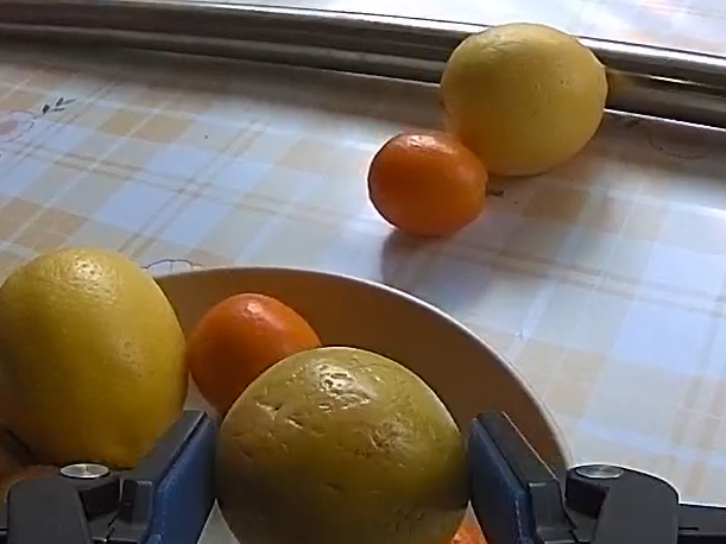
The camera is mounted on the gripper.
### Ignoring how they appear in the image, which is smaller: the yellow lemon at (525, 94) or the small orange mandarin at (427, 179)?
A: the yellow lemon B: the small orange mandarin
B

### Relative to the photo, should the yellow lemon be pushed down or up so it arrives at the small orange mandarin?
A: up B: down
B

